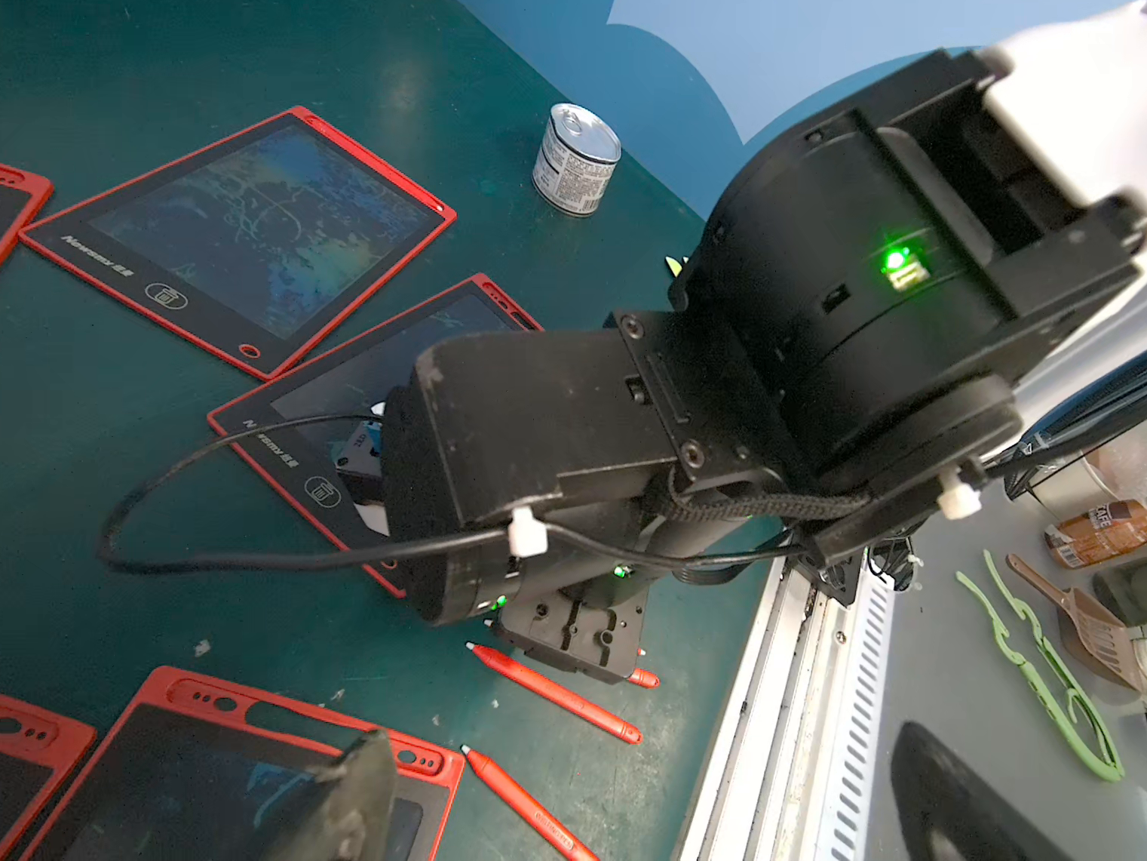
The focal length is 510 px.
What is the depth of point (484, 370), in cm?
11.4
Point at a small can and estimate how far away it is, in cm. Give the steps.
Location: (580, 152)
Edge pixels: (541, 144), (610, 176)
Apparent size = sqrt((610 - 541)^2 + (176 - 144)^2) = 76 px
True size ≈ 7.0 cm
Depth = focal length * true size / apparent size = 510 * 7.0 / 76 = 47.0 cm
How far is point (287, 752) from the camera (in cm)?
22.9
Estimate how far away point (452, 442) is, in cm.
10.6
